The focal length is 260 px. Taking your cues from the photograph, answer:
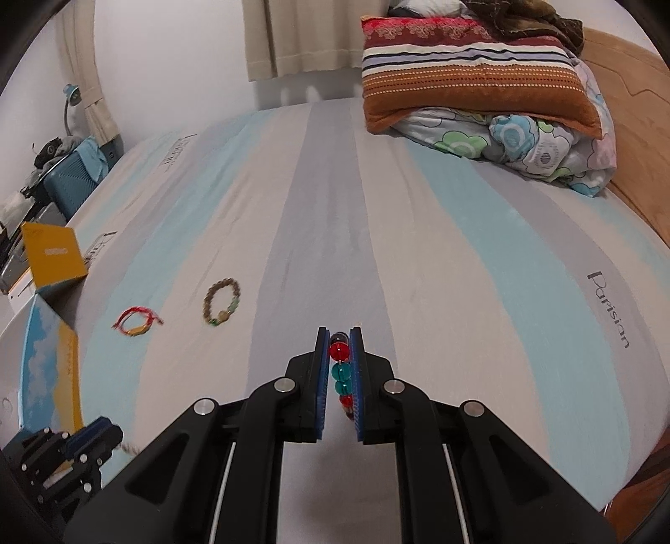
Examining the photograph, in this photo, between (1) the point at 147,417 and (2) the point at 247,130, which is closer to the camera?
(1) the point at 147,417

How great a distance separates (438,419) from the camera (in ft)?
0.216

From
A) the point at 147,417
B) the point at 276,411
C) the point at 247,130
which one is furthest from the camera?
the point at 247,130

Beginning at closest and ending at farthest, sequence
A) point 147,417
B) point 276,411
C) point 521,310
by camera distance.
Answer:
point 276,411, point 147,417, point 521,310

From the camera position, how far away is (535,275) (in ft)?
0.962

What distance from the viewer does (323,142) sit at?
2.132ft

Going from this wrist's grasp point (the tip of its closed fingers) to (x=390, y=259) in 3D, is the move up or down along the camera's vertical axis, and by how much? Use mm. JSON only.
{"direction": "up", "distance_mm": 54}

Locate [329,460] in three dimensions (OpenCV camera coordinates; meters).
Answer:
(-0.011, 0.162, 0.180)

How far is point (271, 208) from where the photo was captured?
447 mm

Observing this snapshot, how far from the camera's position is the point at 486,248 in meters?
0.338

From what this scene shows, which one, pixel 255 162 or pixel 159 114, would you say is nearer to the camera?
pixel 255 162

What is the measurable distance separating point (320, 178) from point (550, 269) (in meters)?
0.460

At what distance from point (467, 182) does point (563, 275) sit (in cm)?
29.2

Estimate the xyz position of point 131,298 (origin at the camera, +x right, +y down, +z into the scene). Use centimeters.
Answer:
(-34.0, 4.1, 31.1)

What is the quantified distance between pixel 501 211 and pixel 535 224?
7.3 centimetres

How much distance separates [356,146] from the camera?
2.049 ft

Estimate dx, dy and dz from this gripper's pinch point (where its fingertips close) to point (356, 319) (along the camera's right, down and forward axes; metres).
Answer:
(0.014, 0.014, 0.148)

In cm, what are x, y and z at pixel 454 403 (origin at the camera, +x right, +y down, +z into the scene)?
(10.5, 12.3, 20.5)

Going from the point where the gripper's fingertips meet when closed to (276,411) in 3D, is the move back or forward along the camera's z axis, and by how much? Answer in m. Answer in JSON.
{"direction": "back", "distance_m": 0.065}

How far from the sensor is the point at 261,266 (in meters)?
0.342

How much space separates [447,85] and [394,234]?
1.463 ft

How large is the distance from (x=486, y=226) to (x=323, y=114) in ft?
2.324

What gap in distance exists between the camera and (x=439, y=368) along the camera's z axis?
231 millimetres

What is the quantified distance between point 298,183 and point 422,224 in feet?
0.884

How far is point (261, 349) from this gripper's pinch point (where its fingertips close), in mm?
160

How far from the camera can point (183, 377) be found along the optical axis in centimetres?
23.0
